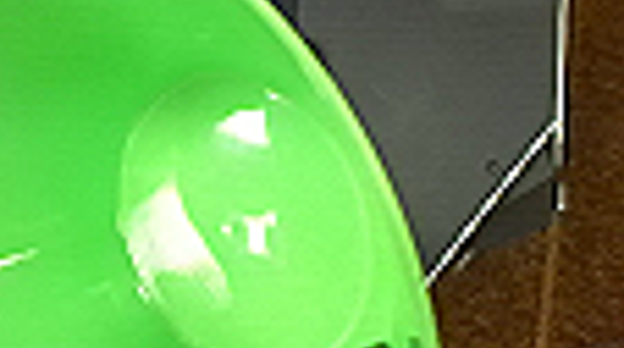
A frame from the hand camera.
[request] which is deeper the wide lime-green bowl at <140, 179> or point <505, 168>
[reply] point <505, 168>
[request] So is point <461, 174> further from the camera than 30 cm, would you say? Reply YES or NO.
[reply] YES
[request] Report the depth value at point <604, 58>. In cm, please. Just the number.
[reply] 60.7
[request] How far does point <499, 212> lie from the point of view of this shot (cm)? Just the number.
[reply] 37.8
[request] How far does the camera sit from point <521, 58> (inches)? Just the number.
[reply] 14.7
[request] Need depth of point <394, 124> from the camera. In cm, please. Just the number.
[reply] 39.7
